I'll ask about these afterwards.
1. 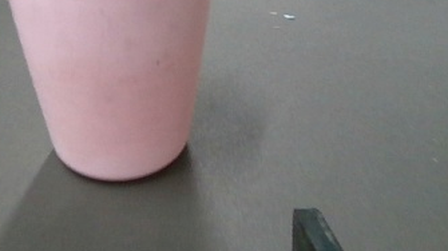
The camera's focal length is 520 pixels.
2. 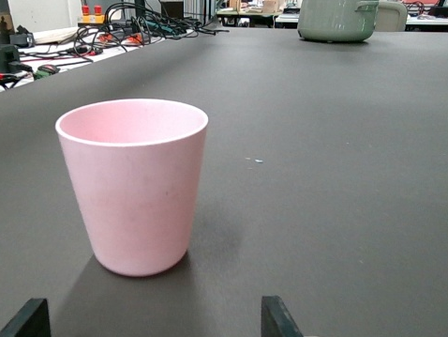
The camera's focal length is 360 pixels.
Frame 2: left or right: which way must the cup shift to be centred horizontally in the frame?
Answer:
right
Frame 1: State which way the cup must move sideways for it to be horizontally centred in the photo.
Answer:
right
